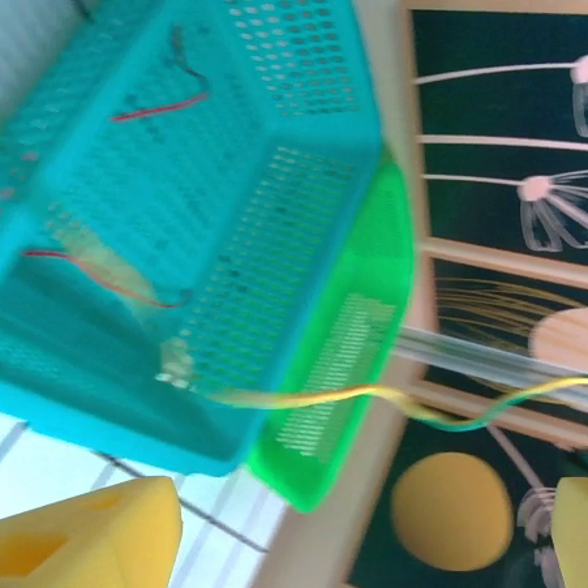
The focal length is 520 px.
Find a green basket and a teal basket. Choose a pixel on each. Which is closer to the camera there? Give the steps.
Green basket: pixel (299, 454), depth ~ 64.4 cm
Teal basket: pixel (228, 196), depth ~ 47.0 cm
Comparison: 47.0 < 64.4
Closer: teal basket
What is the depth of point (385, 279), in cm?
75.3
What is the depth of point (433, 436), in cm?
86.2
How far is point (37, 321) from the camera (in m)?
0.324
